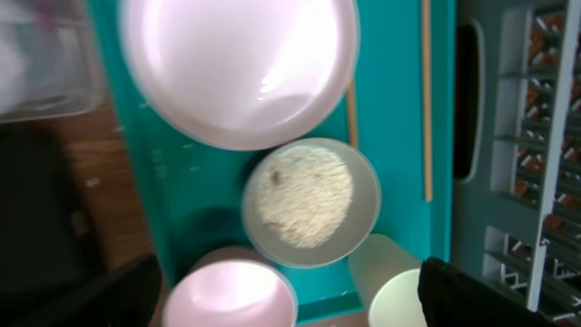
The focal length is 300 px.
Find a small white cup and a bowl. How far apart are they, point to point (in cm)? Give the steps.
Small white cup: pixel (384, 266), depth ≈ 26.2 cm
Bowl: pixel (295, 257), depth ≈ 28.4 cm
Difference across the image ≈ 7.9 cm
Depth difference = 28.4 - 26.2 = 2.2 cm
Straight-line distance = √(difference across the image² + depth difference²) = √(7.9² + 2.2²) = 8.2 cm
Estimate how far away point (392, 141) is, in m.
0.30
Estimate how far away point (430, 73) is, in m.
0.29
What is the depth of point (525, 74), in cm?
23.3
